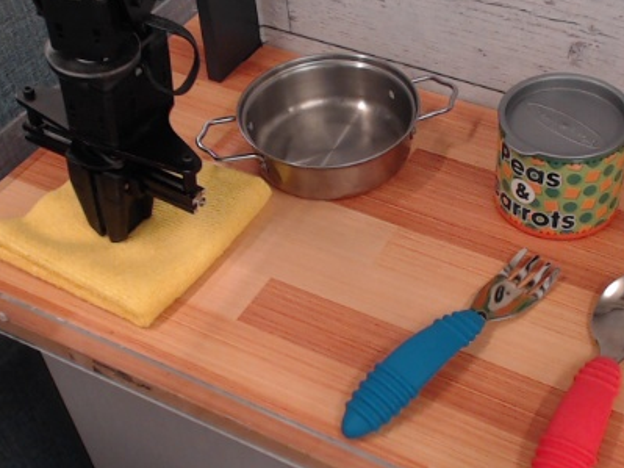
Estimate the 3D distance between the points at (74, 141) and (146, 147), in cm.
4.4
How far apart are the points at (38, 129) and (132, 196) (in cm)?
6.3
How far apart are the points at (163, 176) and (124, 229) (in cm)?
4.0
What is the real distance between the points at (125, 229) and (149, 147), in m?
0.05
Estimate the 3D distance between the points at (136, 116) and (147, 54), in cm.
3.1
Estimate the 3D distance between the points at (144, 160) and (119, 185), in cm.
2.2
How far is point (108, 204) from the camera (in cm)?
46.8
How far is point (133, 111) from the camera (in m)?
0.45
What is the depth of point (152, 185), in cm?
45.8
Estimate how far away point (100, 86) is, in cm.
41.8
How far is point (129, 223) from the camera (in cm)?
47.4
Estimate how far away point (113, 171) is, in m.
0.45
